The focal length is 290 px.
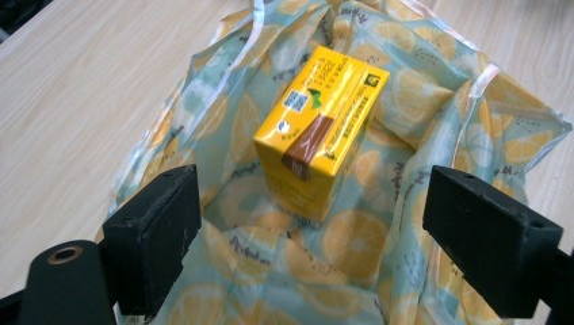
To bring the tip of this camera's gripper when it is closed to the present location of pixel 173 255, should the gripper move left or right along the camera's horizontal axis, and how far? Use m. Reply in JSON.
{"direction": "left", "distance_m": 0.039}

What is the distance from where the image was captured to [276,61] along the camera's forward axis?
9.10 inches

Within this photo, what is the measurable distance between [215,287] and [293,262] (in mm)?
55

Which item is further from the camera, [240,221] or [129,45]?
[129,45]

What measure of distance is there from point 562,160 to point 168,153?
0.292 metres

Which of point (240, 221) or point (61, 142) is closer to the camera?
point (240, 221)

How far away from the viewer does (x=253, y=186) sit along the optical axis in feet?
0.771

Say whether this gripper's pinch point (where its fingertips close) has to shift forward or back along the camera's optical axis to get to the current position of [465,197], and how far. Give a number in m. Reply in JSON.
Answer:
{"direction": "back", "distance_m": 0.034}

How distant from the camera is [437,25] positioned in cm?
22.8

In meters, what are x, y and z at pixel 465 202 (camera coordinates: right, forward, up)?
(0.049, 0.080, -0.011)

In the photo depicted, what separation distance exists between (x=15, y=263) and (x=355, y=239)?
0.852 feet

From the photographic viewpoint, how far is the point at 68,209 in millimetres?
240

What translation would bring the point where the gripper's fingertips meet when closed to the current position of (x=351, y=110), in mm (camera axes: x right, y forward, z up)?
(20, 22, 32)

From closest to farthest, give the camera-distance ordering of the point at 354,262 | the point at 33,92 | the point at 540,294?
the point at 540,294 → the point at 354,262 → the point at 33,92

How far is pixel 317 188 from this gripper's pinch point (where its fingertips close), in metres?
0.031

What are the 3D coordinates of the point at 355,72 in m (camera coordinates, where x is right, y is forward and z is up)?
(0.034, 0.144, 0.044)

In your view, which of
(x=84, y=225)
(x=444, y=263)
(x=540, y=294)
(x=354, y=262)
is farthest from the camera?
(x=84, y=225)

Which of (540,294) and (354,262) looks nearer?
(540,294)

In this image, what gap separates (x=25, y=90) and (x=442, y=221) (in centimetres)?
38.7

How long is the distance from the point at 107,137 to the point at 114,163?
2.9cm

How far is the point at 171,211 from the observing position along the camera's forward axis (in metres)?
0.075

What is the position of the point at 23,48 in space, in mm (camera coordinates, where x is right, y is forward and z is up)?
(-289, 321, 126)

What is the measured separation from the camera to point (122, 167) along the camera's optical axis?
253mm

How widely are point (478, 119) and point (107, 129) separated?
0.994ft

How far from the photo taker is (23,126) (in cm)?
27.8

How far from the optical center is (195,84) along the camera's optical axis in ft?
0.718

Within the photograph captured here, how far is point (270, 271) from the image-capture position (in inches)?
5.13
